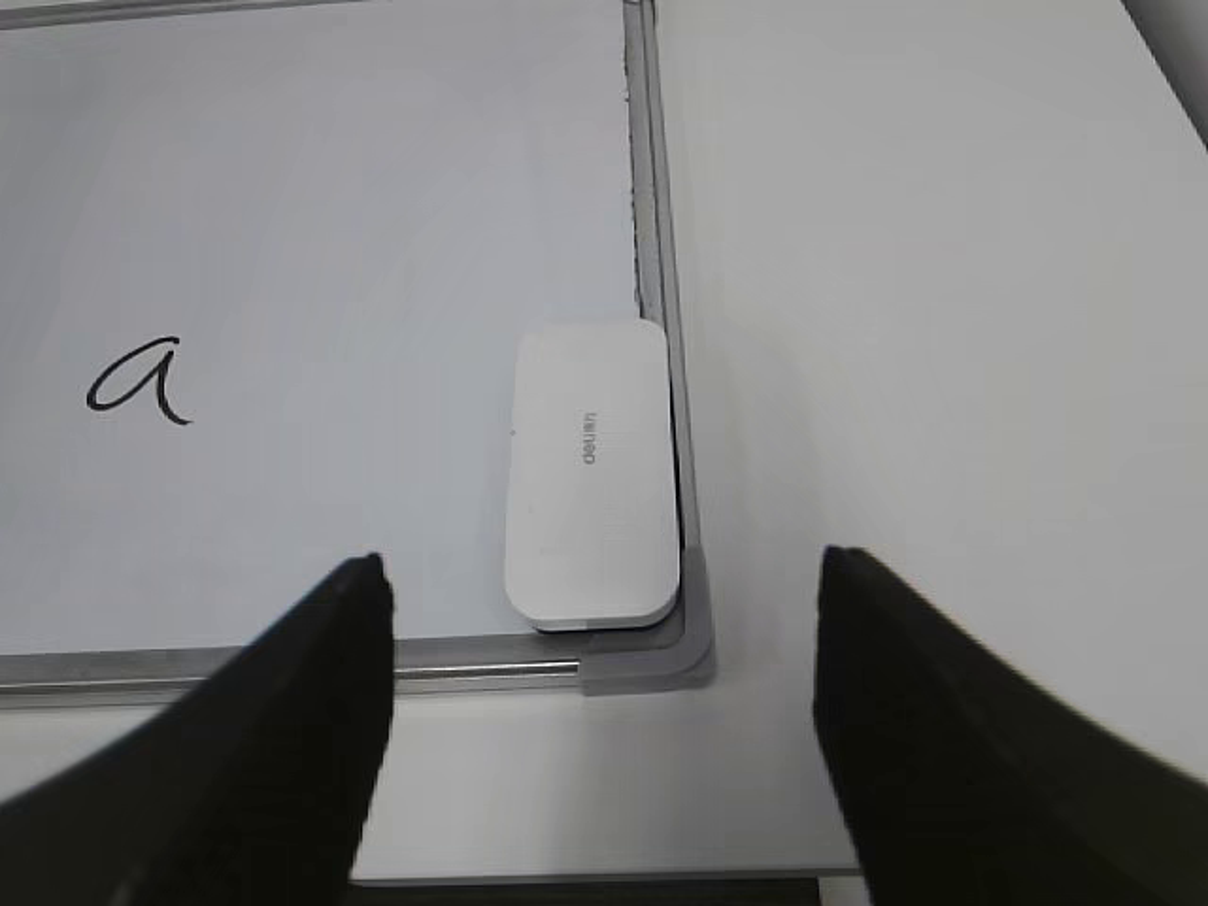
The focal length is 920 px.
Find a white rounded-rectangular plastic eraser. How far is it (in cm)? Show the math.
Location: (593, 527)
Opposite edges: (510, 474), (674, 474)
Apparent size = 674 − 510 = 164 px
True size ≈ 6.3 cm
Distance from the camera = focal length × true size ÷ apparent size = 920 × 6.3 ÷ 164 = 35.3 cm
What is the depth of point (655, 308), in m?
0.43
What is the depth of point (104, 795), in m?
0.07
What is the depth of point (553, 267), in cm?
44.9
